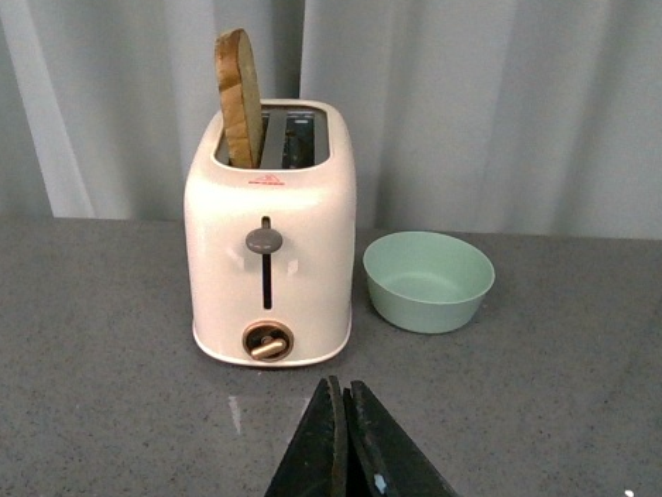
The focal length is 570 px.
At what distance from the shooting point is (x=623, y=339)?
0.528m

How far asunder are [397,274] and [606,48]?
30.5cm

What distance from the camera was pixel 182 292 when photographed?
55.5 cm

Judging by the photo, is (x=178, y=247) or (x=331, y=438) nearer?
(x=331, y=438)

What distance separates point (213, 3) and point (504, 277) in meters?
0.397

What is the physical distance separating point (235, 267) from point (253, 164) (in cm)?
9.3

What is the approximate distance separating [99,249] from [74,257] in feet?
0.100

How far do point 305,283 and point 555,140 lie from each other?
1.247 feet

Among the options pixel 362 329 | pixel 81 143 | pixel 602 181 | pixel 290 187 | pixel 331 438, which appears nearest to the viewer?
pixel 331 438

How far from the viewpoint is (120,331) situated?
497 millimetres

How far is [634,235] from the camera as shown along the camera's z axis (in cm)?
69.8

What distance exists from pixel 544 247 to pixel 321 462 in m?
0.650

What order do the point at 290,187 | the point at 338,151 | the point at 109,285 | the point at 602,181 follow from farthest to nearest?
the point at 602,181 → the point at 109,285 → the point at 338,151 → the point at 290,187

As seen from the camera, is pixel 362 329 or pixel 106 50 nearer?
pixel 362 329

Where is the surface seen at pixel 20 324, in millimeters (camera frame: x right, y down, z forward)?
(-290, 70, 501)

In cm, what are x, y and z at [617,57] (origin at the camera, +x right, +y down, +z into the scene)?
(28.6, -19.1, 59.6)

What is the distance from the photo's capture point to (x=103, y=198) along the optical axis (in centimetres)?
66.4

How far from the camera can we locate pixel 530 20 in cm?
55.8

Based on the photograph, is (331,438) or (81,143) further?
(81,143)

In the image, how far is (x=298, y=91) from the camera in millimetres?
607

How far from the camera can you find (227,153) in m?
0.445

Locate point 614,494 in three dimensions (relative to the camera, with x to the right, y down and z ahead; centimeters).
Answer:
(18.9, 16.5, 38.0)

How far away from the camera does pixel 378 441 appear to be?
79 mm
